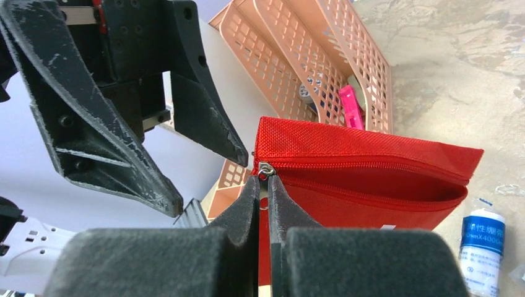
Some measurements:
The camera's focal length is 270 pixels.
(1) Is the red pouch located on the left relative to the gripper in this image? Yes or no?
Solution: no
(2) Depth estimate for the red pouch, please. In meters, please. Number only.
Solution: 0.16
